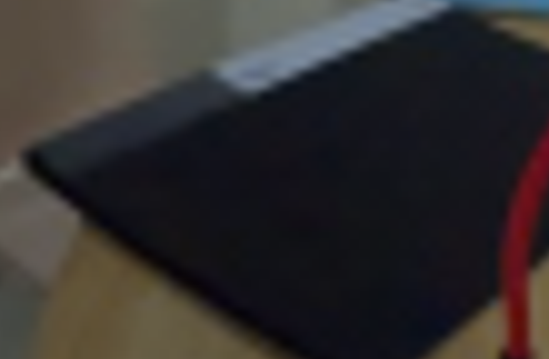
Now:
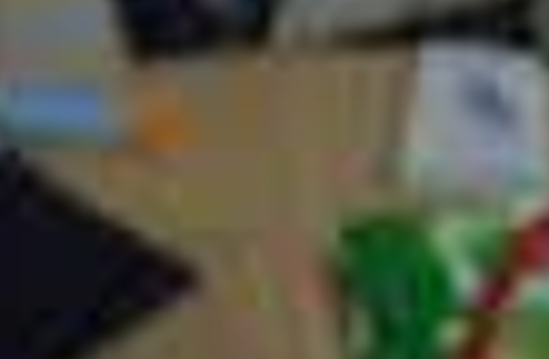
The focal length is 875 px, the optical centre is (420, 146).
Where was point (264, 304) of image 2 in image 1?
out of view
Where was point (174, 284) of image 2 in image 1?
out of view
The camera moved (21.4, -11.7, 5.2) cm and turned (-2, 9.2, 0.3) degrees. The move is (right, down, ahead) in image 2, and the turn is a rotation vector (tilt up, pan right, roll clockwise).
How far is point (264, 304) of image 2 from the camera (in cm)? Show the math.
In image 1: out of view, so can't triangulate
Estimated depth ≈ 47.3 cm
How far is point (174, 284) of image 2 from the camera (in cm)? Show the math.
In image 1: out of view, so can't triangulate
Estimated depth ≈ 47.1 cm
